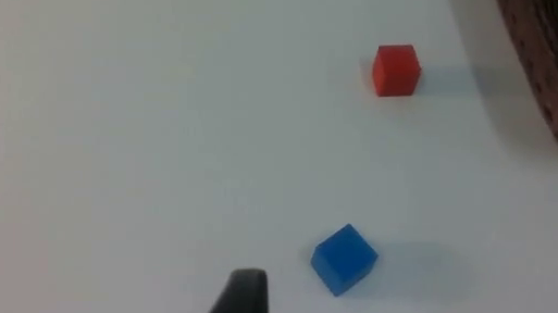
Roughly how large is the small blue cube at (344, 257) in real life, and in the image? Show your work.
Real size ≈ 3.7 cm
Opposite edges: (320, 277), (365, 241)
Size in pixels = √((365 - 320)² + (277 - 241)²) = 58 px
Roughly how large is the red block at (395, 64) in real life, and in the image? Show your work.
Real size ≈ 3.8 cm
Opposite edges: (395, 46), (397, 95)
Size in pixels = √((397 - 395)² + (95 - 46)²) = 49 px
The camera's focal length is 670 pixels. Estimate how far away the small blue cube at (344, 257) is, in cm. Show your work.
Distance from the camera = focal length × real size / size in pixels = 670 × 3.7 / 58 = 42.7 cm
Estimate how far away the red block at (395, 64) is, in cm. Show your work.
Distance from the camera = focal length × real size / size in pixels = 670 × 3.8 / 49 = 52.0 cm
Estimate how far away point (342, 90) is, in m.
0.527
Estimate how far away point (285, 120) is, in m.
0.505
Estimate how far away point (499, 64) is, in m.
0.556
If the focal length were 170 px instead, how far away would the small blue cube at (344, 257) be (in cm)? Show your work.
Distance from the camera = focal length × real size / size in pixels = 170 × 3.7 / 58 = 10.8 cm
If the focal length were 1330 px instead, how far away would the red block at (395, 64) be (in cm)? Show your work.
Distance from the camera = focal length × real size / size in pixels = 1330 × 3.8 / 49 = 103.1 cm
